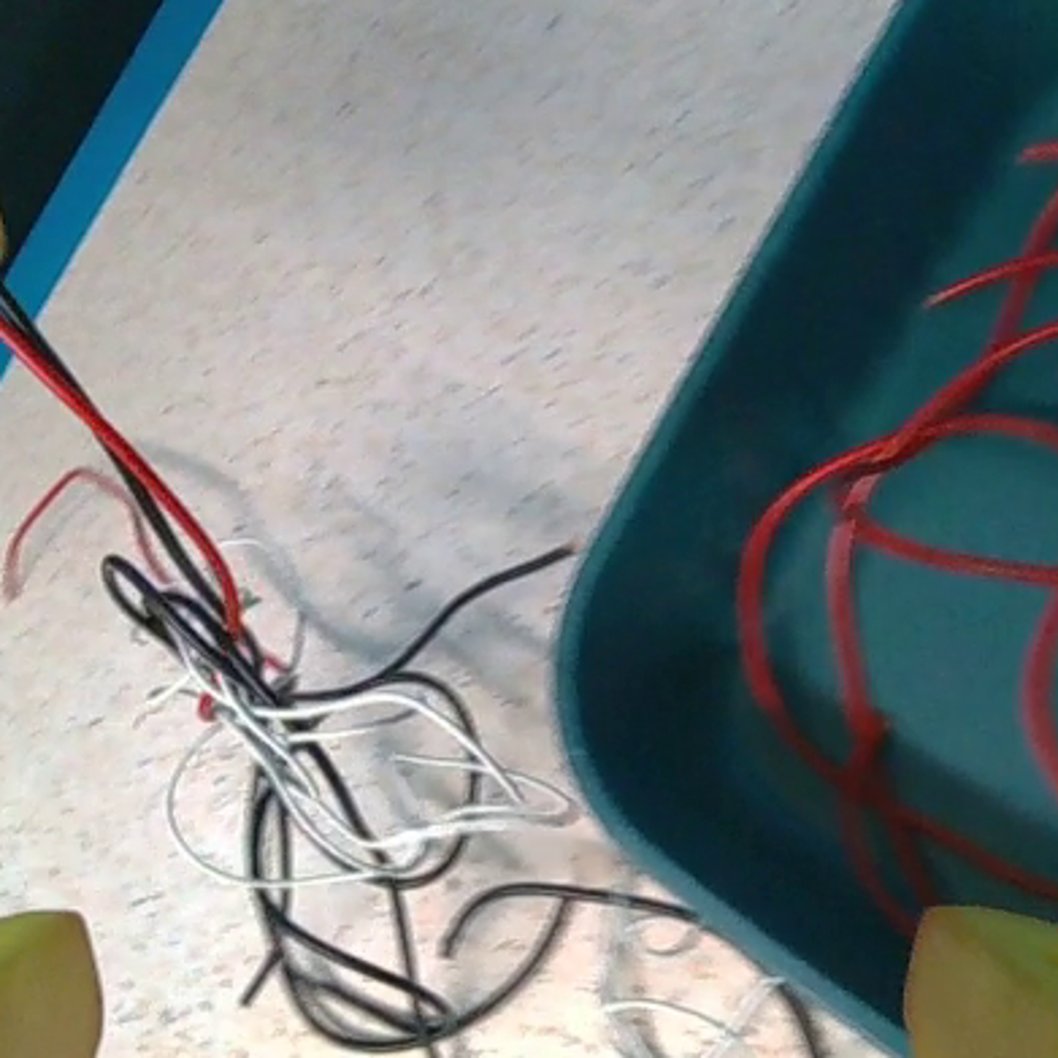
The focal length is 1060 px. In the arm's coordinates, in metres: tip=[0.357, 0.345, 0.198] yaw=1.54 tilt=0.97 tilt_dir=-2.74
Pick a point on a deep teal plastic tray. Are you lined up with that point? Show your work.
Deep teal plastic tray: at (1051, 25)
Where the gripper would land if it went straight down: (847, 978)
Offset right in the image ≈ 0.071 m
Offset up in the image ≈ 0.210 m
Image right, in the arm's axes = (cos(yaw), sin(yaw)) = (cos(1.54), sin(1.54)) = (0.031, 1.000)
Image up, in the arm's axes = (-sin(yaw), cos(yaw)) = (-1.000, 0.031)
Move = offset right * image right + offset up * image up = 0.071 * (0.031, 1.000) + 0.210 * (-1.000, 0.031) = (-0.208, 0.078) m
New position = tip + move = (0.357, 0.345) + (-0.208, 0.078) = (0.149, 0.423) m
Length of the move = sqrt((-0.208)^2 + 0.078^2) = 0.222 m
Lined up (within 0.02 m)? 0.222 >= 0.02, so no
